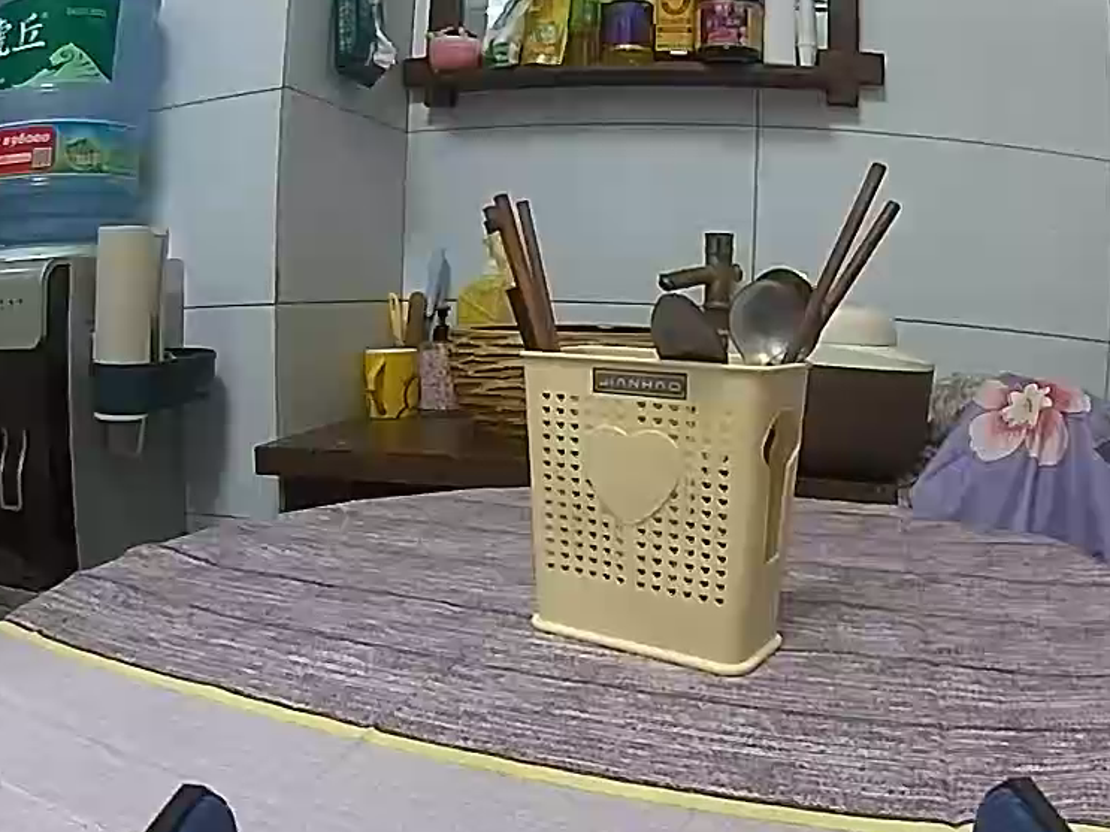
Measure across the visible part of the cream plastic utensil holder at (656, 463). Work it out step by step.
Physical size ≈ 15.1 cm
Opposite edges: (646, 652), (665, 363)
Size in the image = √((665 - 646)² + (652 - 363)²) = 290 px
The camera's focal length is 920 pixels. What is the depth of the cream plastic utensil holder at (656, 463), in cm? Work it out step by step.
Distance from the camera = focal length × physical size / size in the image = 920 × 15.1 / 290 = 47.9 cm
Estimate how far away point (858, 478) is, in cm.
98.4
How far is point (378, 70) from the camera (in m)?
1.216
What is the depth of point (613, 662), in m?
0.472
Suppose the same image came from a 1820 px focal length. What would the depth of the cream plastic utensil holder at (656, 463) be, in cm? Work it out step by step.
Distance from the camera = focal length × physical size / size in the image = 1820 × 15.1 / 290 = 94.8 cm
